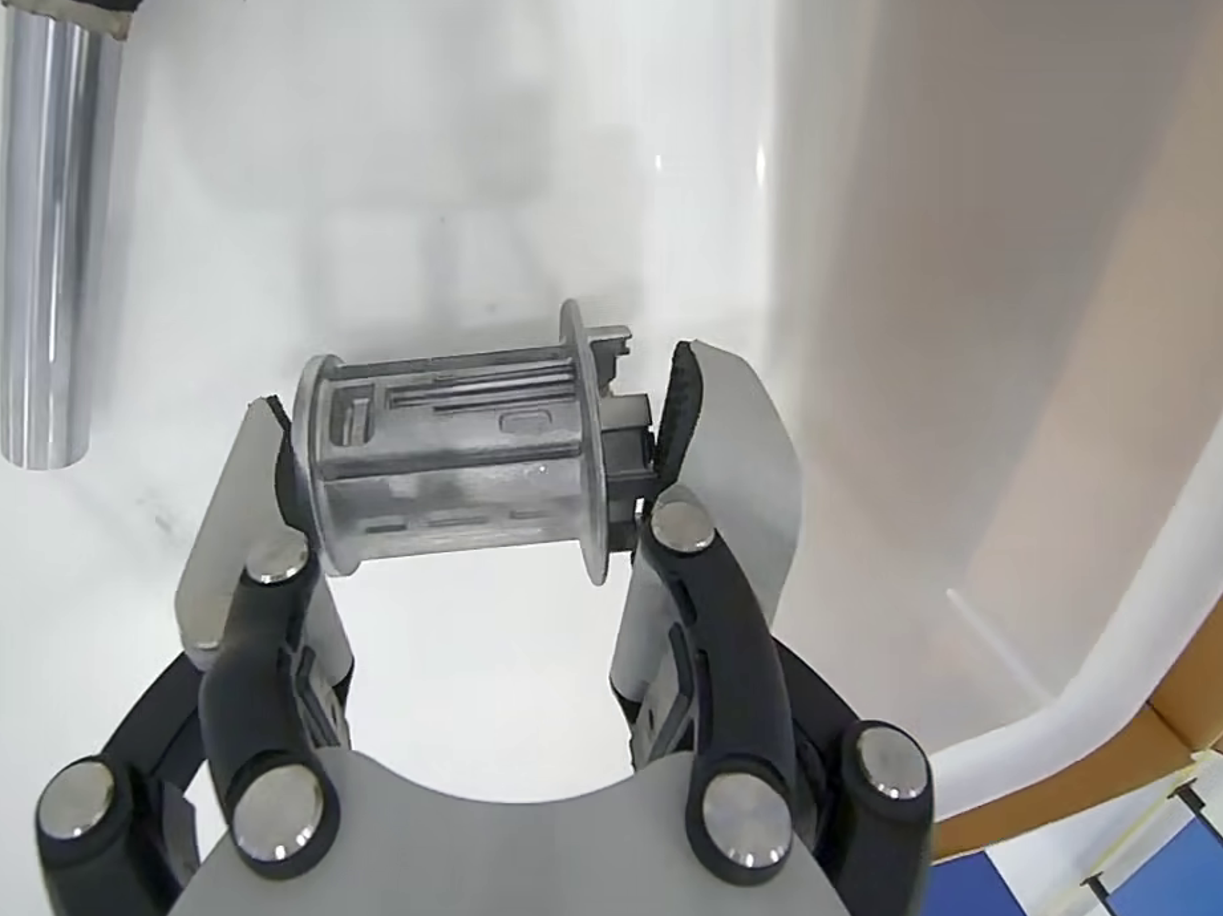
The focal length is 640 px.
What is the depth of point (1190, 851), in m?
2.82
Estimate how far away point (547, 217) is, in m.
0.14
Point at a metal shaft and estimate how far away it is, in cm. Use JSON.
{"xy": [64, 71], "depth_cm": 10.6}
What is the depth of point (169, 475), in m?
0.15
